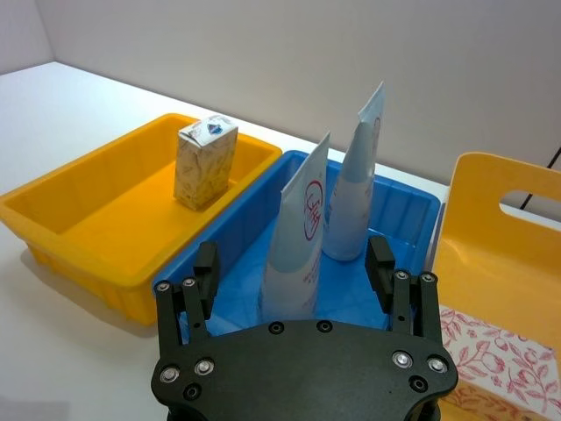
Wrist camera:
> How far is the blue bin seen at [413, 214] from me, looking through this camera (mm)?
369 millimetres.
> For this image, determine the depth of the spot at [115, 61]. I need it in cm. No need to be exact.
65 centimetres.
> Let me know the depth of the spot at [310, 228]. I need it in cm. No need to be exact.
20 centimetres.
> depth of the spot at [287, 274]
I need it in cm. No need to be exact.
21 centimetres.
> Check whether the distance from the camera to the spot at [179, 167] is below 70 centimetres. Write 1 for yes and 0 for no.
1
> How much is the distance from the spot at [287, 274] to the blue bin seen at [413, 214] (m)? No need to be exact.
0.21 metres.
